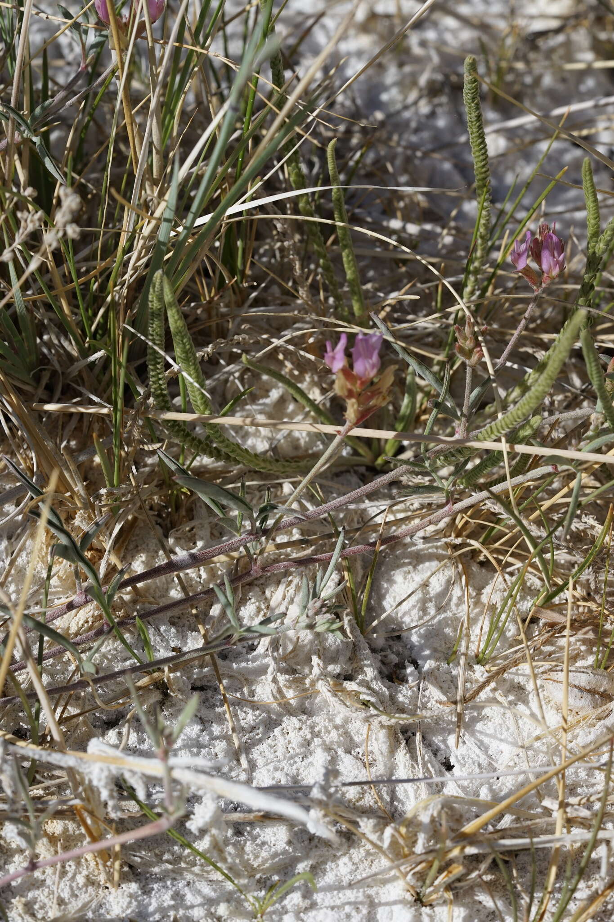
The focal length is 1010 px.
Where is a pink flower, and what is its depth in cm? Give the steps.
Position in the image: (540, 255)
Opposite edges: (534, 290), (546, 224)
Span in the image = √((546 − 534)² + (290 − 224)²) = 67 px
Physical span ≈ 1.6 cm
Distance = focal length × physical span / span in the image = 1010 × 1.6 / 67 = 24.1 cm
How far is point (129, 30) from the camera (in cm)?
25.0
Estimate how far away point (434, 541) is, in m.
0.282
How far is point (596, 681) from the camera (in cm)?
26.2
